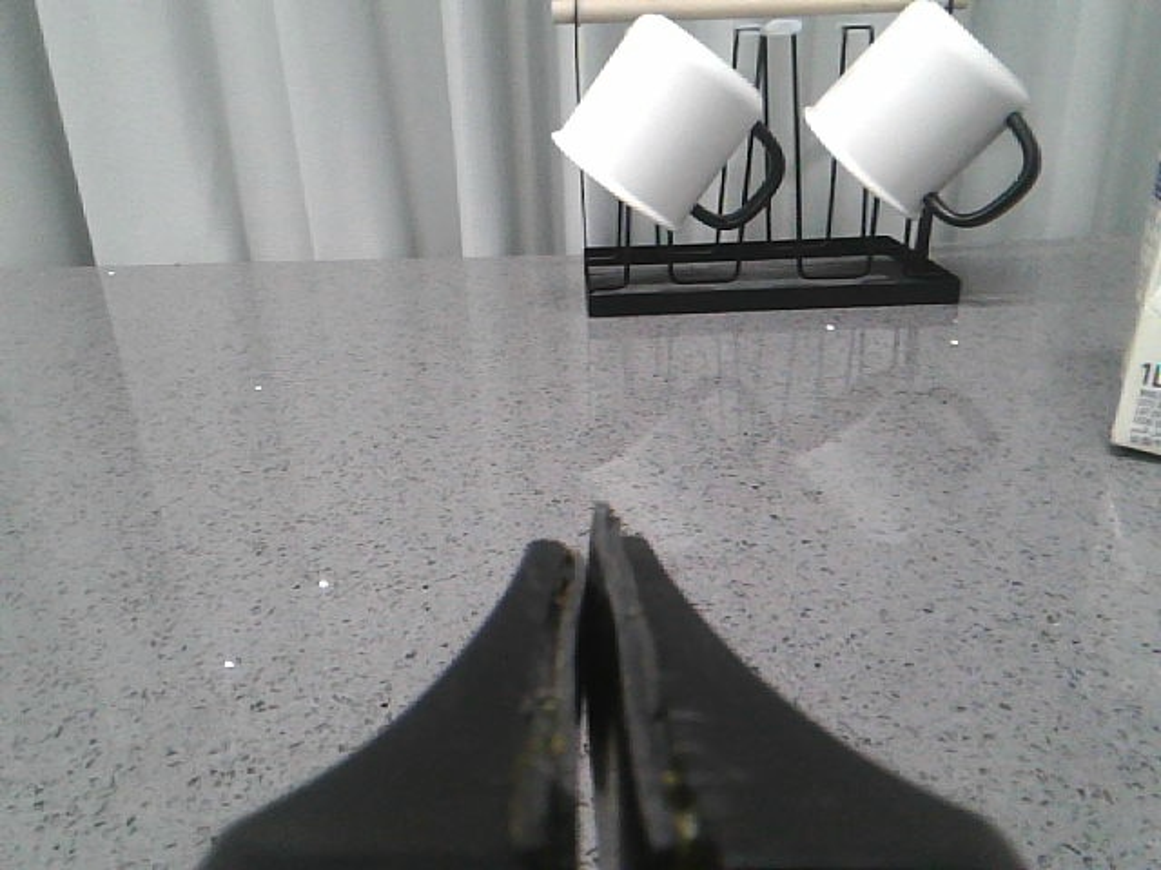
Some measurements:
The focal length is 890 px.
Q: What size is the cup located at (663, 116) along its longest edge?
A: Looks like 12.4 cm.
